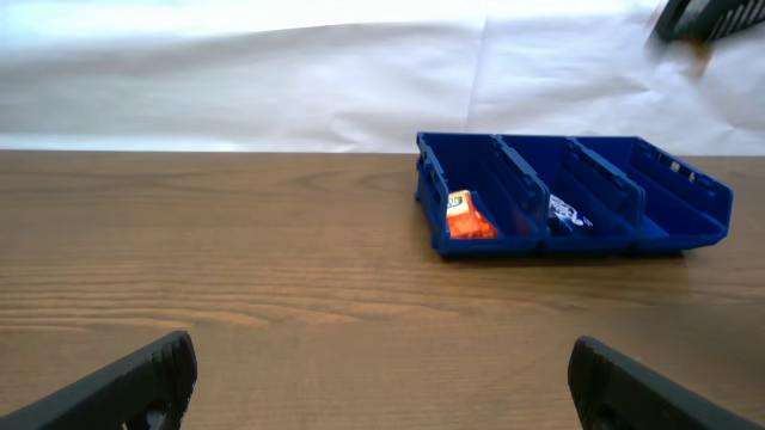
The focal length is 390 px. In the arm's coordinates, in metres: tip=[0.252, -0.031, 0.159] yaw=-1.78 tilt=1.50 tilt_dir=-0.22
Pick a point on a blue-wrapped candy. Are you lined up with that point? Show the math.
Blue-wrapped candy: at (563, 215)
Where the gripper would land if lowered vertically: below the image
Error right in the image ≈ 0.193 m
Error up in the image ≈ 0.304 m
Image right, in the arm's axes = (cos(yaw), sin(yaw)) = (cos(-1.78), sin(-1.78)) = (-0.208, -0.978)
Image up, in the arm's axes = (-sin(yaw), cos(yaw)) = (0.978, -0.208)
Move = error right * image right + error up * image up = 0.193 * (-0.208, -0.978) + 0.304 * (0.978, -0.208) = (0.257, -0.252) m
Goal = tip + move = (0.252, -0.031) + (0.257, -0.252) = (0.509, -0.283) m
Distance to move = sqrt(0.257^2 + (-0.252)^2) = 0.360 m
Lined up (within 0.02 m)? 0.360 >= 0.02, so no
